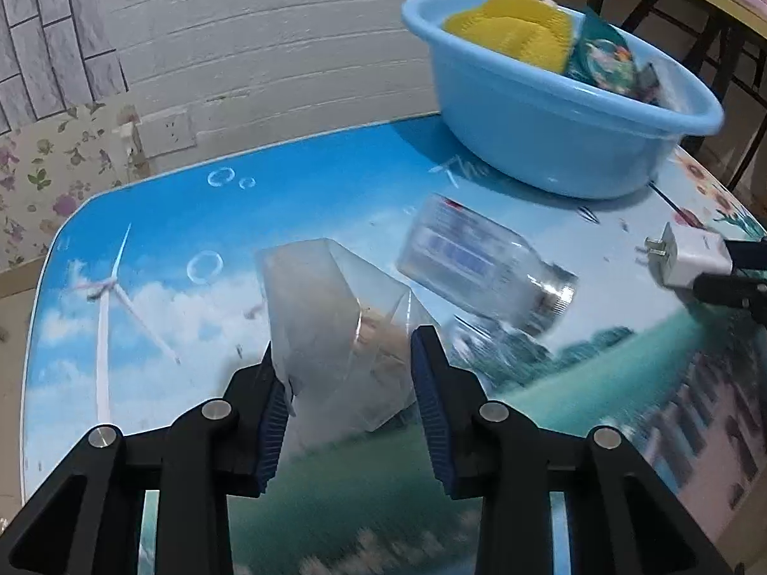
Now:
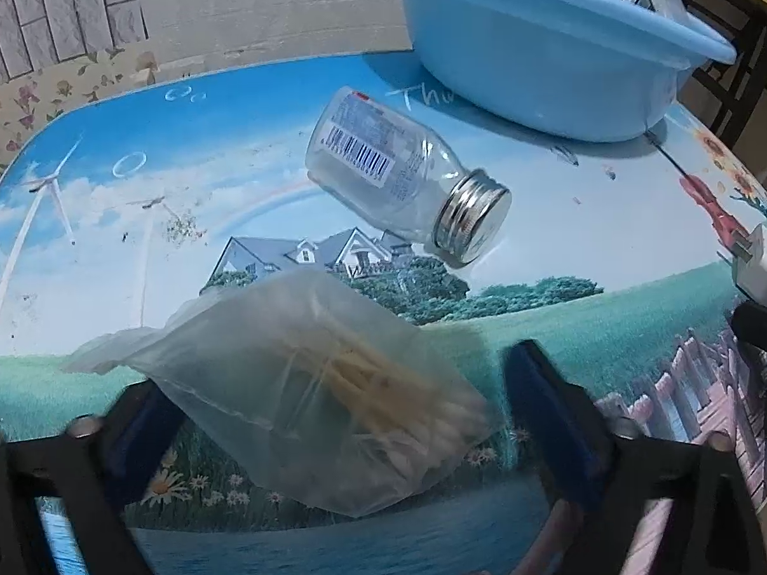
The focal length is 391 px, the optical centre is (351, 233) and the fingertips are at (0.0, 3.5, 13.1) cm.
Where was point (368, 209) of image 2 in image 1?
[465, 299]
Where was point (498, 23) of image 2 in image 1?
[543, 119]
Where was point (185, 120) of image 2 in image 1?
[241, 208]
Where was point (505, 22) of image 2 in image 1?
[549, 119]
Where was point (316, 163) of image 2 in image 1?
[409, 261]
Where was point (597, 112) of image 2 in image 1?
[612, 178]
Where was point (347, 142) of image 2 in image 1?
[449, 248]
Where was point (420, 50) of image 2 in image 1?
[453, 122]
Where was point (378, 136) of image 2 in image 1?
[476, 243]
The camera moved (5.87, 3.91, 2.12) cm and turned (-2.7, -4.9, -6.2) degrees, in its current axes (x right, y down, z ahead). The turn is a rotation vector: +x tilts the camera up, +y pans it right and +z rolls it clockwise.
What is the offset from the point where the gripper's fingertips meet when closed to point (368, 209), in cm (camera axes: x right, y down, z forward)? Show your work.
Match in image 1: (465, 299)
Lens distortion: small
With the camera's turn undone = (465, 299) rotated by (2.7, 4.9, 6.2) degrees = (494, 296)
Parallax in x = 494 - 368 = 126 px
Pixels from centre = 494 - 351 = 143 px
Depth = (focal length * move right - pixels from centre * move ahead) / parallax = (391 * 5.87 - 143 * 2.12) / 126 = (2295.17 - 303.16) / 126 = 1992.01 / 126 = 15.8 cm
Right of the camera = (x - centre x) * depth / focal length = (368 - 351) * 15.8 / 391 = 0.7 cm
Down from the camera = (y - centre y) * depth / focal length = (209 - 233) * 15.8 / 391 = -1.0 cm
From the fingertips = (right, down, depth) - fingertips = (0.7, -1.0, 15.8) - (0.0, 3.5, 13.1) = (0.7, -4.5, 2.7) cm
Between the fingers? no
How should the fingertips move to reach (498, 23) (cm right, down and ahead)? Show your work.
Match in image 1: (543, 119)
Lens distortion: too large to triangulate
Depth: about 15.0 cm
Right of the camera: about 6.7 cm
Down from the camera: about -9.6 cm
From the fingertips = (right, down, depth) - fingertips = (6.7, -9.6, 15.0) - (0.0, 3.5, 13.1) = (6.7, -13.1, 1.9) cm
Between the fingers? no
